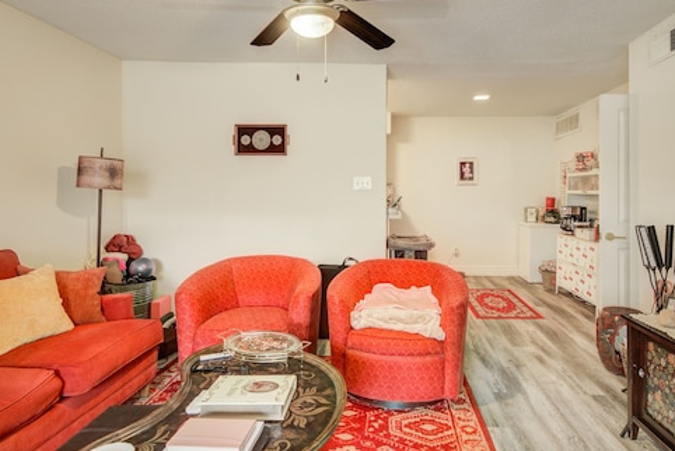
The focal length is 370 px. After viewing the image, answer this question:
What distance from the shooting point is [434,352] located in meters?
2.16

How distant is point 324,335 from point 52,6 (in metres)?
3.08

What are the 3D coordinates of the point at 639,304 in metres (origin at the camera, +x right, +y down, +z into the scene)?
(2.31, 0.61, 2.61)

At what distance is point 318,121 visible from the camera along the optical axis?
3453mm

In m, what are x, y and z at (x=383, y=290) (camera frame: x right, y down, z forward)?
(0.35, 0.47, 2.71)

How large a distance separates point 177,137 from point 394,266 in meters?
2.37

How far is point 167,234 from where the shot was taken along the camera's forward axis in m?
3.69

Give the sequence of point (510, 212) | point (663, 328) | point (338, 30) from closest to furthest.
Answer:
point (663, 328)
point (338, 30)
point (510, 212)

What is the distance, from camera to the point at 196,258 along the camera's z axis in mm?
3685

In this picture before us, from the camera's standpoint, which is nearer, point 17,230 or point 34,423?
point 34,423

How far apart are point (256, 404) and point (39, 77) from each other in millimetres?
2893

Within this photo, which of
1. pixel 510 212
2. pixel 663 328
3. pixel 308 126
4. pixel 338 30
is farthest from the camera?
pixel 510 212

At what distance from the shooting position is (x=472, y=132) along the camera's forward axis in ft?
17.9

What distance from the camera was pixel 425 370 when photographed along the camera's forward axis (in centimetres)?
218

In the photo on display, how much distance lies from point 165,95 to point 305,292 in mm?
2429

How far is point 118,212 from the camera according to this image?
3.66 metres

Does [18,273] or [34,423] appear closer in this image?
[34,423]

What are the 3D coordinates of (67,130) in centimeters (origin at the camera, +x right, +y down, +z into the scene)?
(-206, -75, 308)

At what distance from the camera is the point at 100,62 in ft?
11.0

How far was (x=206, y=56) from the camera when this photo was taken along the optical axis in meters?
3.36

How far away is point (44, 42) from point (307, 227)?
2393 millimetres

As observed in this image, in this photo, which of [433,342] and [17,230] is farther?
[17,230]

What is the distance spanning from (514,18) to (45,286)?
10.9 feet
